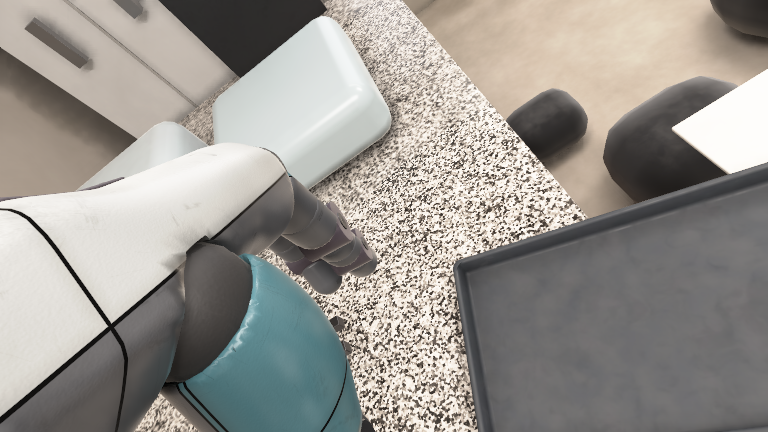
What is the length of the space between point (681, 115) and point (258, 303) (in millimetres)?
1555

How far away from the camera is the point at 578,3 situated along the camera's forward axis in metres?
2.205

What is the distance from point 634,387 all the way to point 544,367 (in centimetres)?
11.0

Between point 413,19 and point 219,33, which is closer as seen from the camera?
point 413,19

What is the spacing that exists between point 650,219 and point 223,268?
2.237ft

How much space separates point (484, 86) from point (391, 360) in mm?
1824

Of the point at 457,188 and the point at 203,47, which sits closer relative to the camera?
the point at 457,188

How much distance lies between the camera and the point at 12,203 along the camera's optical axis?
0.073 m

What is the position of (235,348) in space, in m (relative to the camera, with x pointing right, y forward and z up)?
(-0.030, 0.090, -0.027)

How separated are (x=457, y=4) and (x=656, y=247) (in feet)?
8.216

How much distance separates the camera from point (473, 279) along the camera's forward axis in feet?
2.422

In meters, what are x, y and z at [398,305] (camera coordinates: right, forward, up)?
(0.026, 0.803, -0.162)

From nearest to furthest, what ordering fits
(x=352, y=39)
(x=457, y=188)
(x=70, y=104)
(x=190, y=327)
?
(x=190, y=327) < (x=457, y=188) < (x=352, y=39) < (x=70, y=104)

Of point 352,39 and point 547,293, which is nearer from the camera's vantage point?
point 547,293

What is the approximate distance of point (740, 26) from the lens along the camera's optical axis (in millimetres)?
1570

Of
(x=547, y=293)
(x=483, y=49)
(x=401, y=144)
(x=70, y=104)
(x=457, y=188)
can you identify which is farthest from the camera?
(x=483, y=49)

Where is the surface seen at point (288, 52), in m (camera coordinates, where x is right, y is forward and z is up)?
(-0.251, 1.168, 0.430)

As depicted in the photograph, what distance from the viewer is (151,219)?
8.7 centimetres

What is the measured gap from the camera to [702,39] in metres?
1.761

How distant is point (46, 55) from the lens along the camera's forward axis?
1459 mm

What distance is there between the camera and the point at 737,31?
1701 millimetres

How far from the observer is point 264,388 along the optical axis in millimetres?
93

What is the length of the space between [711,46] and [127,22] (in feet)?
7.000
